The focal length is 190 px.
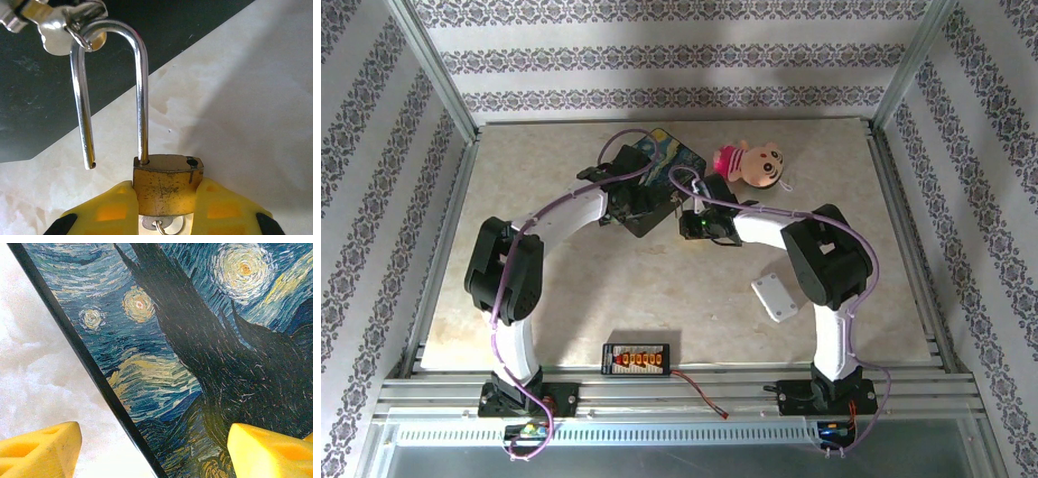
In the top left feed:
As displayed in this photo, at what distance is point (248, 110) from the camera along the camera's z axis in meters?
0.088

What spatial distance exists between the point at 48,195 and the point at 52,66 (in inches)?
3.91

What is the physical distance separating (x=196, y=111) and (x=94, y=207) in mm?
63

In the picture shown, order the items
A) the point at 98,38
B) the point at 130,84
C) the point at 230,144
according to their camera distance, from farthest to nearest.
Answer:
the point at 130,84 > the point at 230,144 > the point at 98,38

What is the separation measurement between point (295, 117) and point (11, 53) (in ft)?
0.379

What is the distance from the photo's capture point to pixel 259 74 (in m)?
0.088

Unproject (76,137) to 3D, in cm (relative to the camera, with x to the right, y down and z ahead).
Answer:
(-5.5, 1.3, 12.8)

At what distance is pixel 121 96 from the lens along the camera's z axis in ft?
0.382

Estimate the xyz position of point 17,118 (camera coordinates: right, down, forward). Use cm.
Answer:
(-7.3, 0.1, 9.8)

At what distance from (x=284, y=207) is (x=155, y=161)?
5.8 centimetres

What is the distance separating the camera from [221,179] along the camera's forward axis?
9.1cm

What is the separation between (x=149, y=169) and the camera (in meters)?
0.081

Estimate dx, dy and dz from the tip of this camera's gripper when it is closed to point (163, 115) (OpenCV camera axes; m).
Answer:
(0.003, -0.037, 0.011)

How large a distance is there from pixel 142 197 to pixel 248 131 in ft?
0.182

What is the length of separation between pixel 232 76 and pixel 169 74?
3.2 cm

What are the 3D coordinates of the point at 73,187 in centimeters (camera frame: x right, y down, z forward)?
(-5.6, 4.7, 12.6)

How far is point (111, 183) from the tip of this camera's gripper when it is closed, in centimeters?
3.5

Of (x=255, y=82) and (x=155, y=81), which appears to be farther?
(x=155, y=81)

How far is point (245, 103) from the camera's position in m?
0.089

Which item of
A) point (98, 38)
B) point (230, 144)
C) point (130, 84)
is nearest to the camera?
point (98, 38)

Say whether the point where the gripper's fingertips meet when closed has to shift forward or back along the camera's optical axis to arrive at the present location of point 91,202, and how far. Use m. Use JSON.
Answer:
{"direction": "back", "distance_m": 0.023}

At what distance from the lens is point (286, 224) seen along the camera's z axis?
0.079 meters

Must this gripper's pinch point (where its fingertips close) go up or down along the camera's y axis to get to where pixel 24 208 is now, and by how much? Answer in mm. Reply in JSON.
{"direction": "down", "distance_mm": 33}

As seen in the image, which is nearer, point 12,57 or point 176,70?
point 12,57

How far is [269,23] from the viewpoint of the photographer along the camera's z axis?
88 millimetres

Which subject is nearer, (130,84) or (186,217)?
(186,217)

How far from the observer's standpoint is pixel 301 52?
0.269 ft
